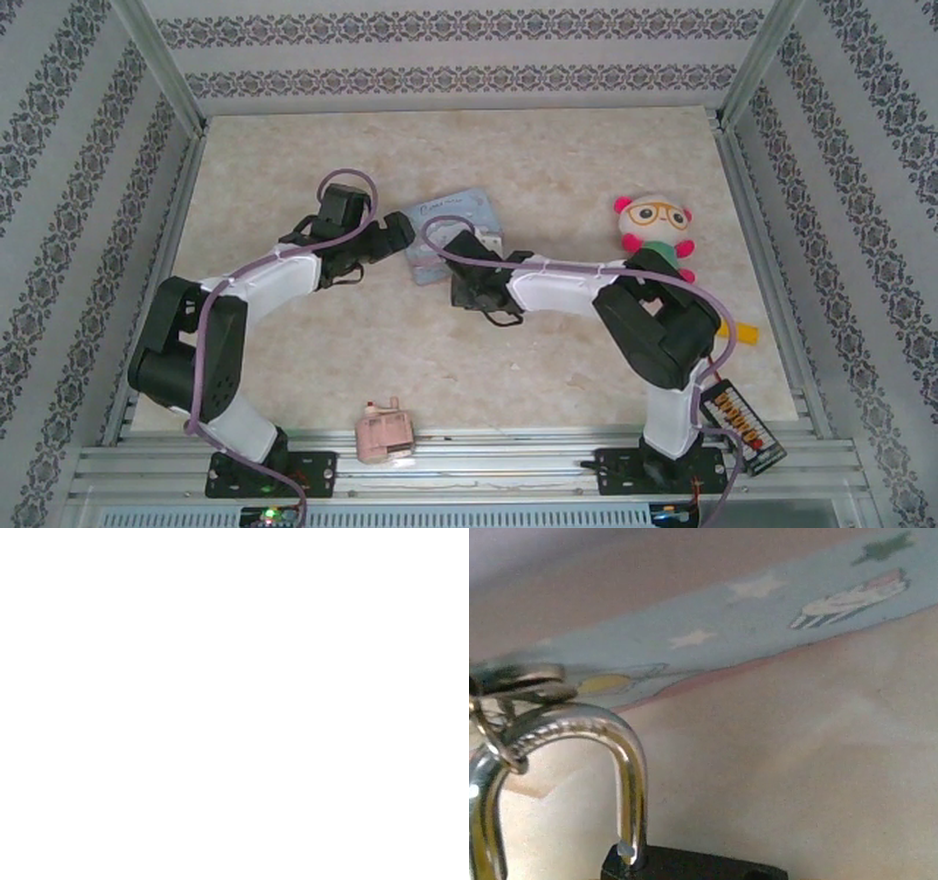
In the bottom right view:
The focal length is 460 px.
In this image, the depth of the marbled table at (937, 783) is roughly 8.9 cm.
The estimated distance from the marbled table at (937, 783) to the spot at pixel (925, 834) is 1.0 cm.
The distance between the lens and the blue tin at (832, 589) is 5.9 cm.
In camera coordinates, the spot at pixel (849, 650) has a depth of 9.4 cm.
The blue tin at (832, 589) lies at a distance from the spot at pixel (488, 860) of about 6.2 cm.
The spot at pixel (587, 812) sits 10.0 cm from the camera.
